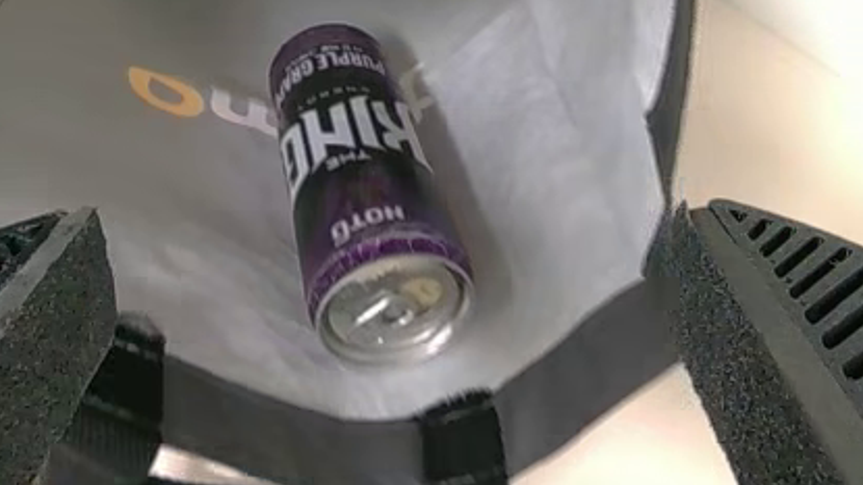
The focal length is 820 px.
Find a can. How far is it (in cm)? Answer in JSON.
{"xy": [385, 265], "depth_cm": 26.0}
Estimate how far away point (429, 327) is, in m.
0.282
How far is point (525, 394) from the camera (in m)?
0.260
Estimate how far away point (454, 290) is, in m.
0.276
